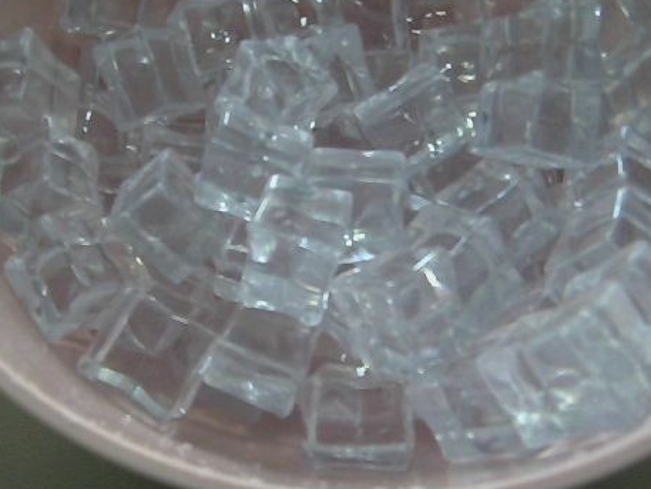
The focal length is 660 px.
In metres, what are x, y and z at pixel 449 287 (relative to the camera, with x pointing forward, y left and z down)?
(0.150, -0.027, 0.009)

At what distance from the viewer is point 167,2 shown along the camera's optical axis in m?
0.189

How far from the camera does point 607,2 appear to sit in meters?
0.179

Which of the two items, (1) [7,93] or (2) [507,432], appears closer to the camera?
(2) [507,432]

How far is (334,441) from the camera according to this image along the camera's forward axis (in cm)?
14.6

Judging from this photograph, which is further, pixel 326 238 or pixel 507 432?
pixel 326 238

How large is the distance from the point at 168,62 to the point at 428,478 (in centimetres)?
12.5

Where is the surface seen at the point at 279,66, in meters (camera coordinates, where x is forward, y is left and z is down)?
(0.171, 0.012, -0.046)

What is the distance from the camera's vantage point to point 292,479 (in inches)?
5.39

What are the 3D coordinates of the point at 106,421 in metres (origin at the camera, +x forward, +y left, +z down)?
(0.127, 0.043, 0.034)

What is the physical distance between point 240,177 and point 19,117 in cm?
5.5

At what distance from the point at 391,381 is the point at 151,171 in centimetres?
7.5

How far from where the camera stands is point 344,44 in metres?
0.188

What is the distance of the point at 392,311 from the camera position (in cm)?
14.8

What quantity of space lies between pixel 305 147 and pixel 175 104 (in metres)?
0.042

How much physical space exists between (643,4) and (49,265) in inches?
6.37

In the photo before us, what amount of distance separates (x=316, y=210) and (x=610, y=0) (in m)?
0.097

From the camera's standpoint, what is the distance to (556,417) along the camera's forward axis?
12.3 centimetres

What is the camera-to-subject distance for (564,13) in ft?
0.586

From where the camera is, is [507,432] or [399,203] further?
[399,203]

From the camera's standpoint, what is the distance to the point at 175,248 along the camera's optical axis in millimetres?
159

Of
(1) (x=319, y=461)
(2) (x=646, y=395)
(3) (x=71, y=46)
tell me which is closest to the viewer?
(2) (x=646, y=395)

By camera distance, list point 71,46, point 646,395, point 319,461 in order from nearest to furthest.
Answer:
point 646,395 < point 319,461 < point 71,46
